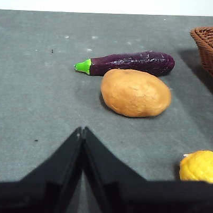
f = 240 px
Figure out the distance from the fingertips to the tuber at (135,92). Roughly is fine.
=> roughly 7 in
